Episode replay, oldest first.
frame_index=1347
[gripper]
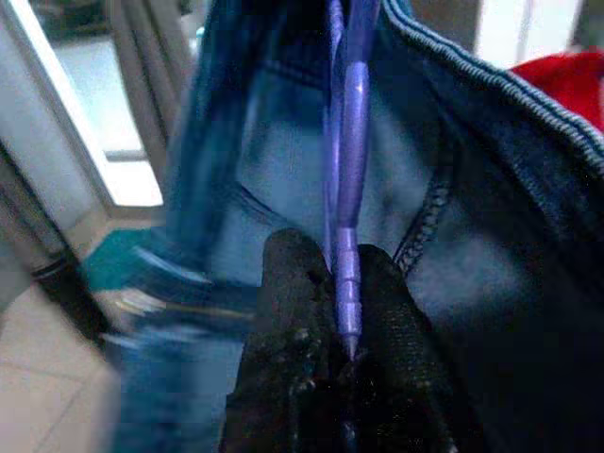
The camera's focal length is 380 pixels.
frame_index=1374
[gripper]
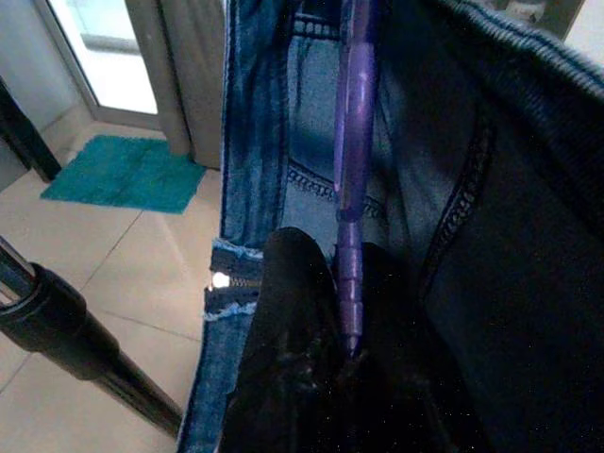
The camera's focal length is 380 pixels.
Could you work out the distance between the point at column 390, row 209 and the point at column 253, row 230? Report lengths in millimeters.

72 millimeters

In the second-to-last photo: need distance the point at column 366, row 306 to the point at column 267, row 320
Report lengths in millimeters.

18 millimeters

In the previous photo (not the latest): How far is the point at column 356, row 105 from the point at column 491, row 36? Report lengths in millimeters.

597 millimeters

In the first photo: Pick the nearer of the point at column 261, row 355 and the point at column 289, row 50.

the point at column 261, row 355

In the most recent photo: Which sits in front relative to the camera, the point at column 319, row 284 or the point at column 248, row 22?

the point at column 319, row 284

